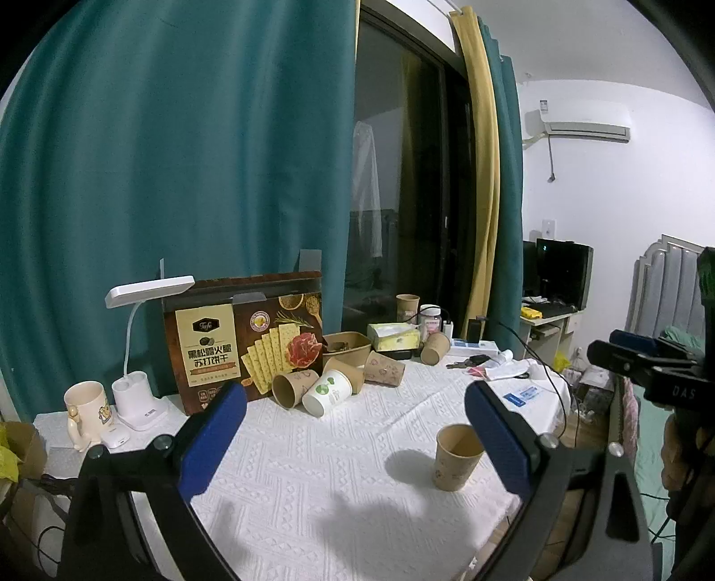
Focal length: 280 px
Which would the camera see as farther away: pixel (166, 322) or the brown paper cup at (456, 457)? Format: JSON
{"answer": "pixel (166, 322)"}

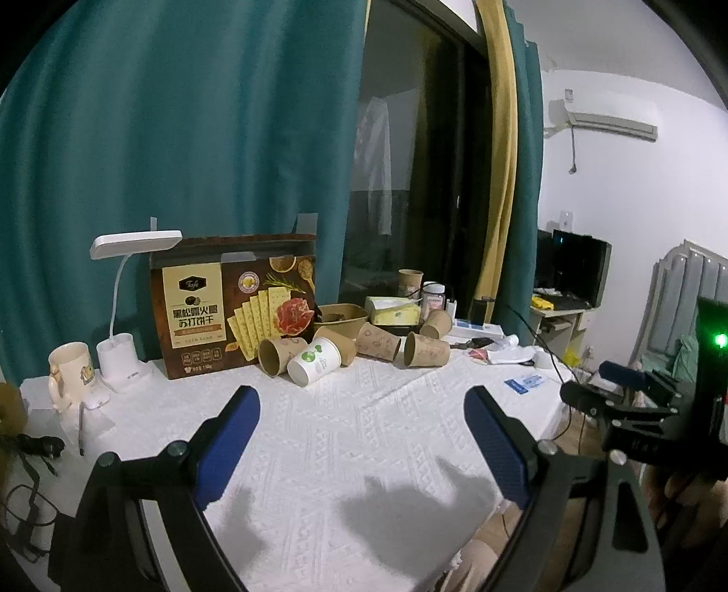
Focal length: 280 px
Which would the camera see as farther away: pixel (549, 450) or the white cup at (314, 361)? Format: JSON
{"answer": "white cup at (314, 361)"}

